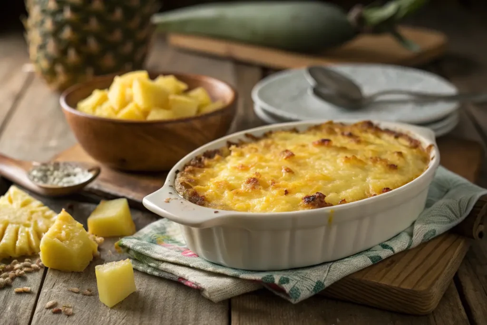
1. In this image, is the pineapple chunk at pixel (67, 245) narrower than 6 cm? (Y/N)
Y
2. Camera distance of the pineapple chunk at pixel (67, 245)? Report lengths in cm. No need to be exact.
75
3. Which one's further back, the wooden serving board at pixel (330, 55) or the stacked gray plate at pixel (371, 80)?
wooden serving board
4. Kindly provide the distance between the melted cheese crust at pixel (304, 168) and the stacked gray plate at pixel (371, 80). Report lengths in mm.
406
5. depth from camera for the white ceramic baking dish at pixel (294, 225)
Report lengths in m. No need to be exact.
0.71
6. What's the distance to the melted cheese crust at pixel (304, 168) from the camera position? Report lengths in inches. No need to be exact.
31
